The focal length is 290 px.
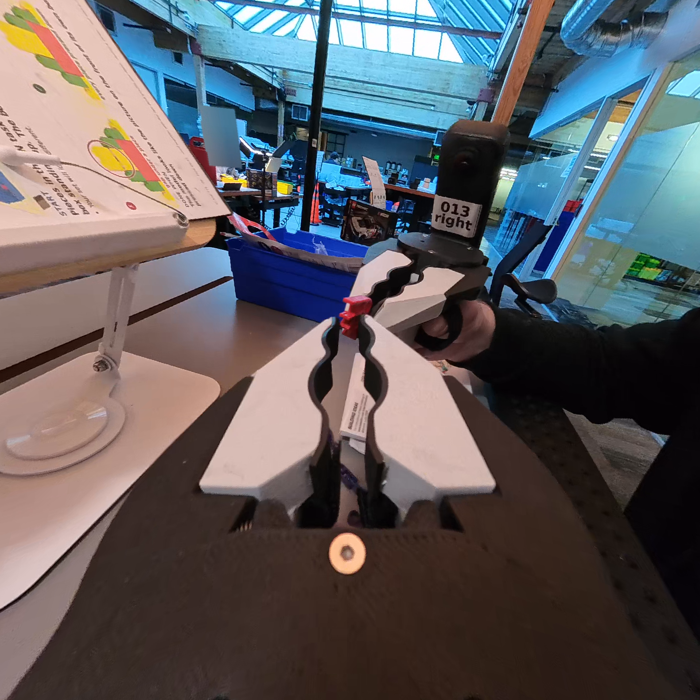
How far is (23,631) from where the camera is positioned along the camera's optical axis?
15.4 centimetres

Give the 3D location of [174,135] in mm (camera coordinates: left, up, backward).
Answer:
(173, 211, -289)

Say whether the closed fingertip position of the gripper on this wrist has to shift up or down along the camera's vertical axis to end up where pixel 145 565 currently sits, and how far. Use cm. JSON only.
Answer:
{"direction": "down", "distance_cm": 5.3}

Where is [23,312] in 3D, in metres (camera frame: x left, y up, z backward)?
(0.432, 0.050, -0.389)

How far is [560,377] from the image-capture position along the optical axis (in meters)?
0.365

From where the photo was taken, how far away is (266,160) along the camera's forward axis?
287.5 cm

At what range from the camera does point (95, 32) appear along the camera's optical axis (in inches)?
10.13

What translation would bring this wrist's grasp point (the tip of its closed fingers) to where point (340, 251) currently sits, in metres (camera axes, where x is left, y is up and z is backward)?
(0.021, 0.198, -0.483)

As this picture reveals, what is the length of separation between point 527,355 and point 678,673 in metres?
0.262

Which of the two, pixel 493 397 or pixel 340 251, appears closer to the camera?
pixel 493 397

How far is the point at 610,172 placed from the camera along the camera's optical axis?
3.178 metres

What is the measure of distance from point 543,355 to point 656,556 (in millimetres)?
205

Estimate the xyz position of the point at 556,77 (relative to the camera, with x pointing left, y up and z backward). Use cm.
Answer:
(-345.6, 456.1, -491.5)

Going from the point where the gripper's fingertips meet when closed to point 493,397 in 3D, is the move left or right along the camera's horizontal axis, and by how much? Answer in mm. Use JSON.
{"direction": "right", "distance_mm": 194}

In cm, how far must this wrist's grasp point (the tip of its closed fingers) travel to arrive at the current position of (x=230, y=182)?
287.0

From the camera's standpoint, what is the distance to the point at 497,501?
0.199 feet

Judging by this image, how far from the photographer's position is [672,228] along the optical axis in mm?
2519

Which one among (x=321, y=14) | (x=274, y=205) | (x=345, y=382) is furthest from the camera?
(x=274, y=205)

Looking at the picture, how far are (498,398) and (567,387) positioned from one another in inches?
3.19

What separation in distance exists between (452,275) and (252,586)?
0.205 m

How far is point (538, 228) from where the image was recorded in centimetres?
193.2

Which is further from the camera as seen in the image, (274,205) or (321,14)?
(274,205)

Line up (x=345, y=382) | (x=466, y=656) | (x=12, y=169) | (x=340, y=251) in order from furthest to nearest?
(x=340, y=251)
(x=345, y=382)
(x=12, y=169)
(x=466, y=656)

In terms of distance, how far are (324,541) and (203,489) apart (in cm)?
3.0

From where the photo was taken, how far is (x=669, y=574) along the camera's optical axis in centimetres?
24.6

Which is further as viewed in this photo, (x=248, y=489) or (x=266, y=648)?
(x=248, y=489)

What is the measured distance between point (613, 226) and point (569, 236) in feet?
1.667
